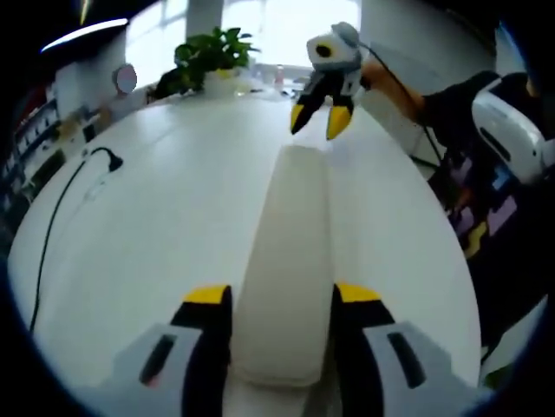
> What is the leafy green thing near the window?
It is a potted plant.
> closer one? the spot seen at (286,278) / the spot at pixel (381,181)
the spot seen at (286,278)
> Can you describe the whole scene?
A gripper with yellow-tipped fingers is around a long, pale box-like object on a white table. Across the table, a person in a dark patterned top is by another gripper with yellow tips. A leafy plant, bright windows and a black cable can also be seen.
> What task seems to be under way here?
Someone seems to be using a pair of grippers to handle a long, pale object on the table.
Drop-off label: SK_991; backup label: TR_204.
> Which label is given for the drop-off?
The drop-off label is SK_991.
